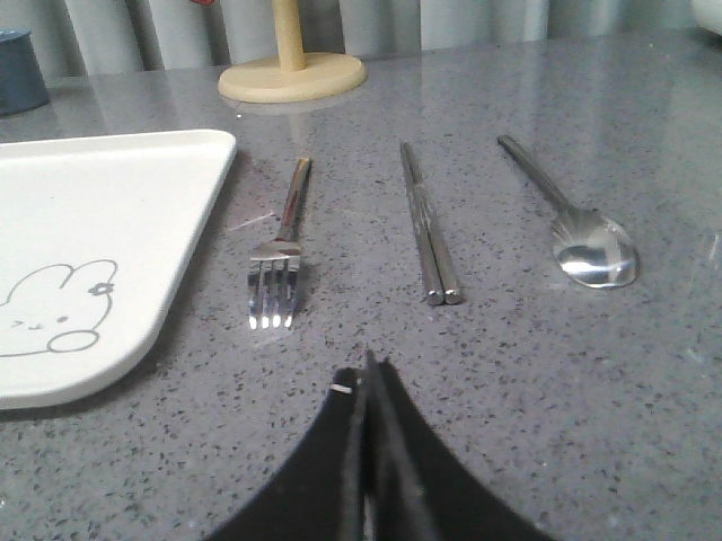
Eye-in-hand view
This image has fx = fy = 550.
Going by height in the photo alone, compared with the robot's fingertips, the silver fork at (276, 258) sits higher.
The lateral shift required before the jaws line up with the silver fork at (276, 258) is 4 cm left.
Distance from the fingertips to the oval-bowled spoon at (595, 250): 18 cm.
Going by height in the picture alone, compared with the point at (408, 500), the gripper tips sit higher.
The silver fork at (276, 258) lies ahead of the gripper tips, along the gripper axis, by 13 cm.
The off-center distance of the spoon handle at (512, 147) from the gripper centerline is 10 cm right.
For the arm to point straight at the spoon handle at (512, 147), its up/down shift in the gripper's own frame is 1 cm up.
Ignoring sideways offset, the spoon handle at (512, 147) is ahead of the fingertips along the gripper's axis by 28 cm.
